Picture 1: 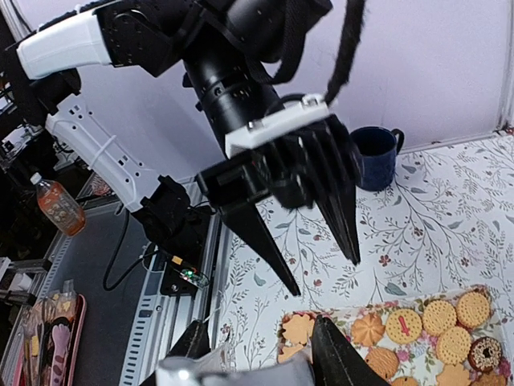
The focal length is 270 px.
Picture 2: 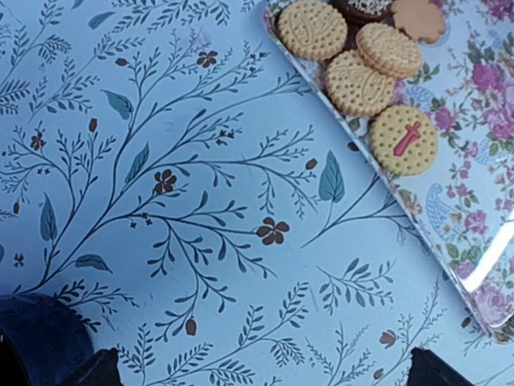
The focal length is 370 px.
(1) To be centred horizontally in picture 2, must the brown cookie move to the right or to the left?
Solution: left
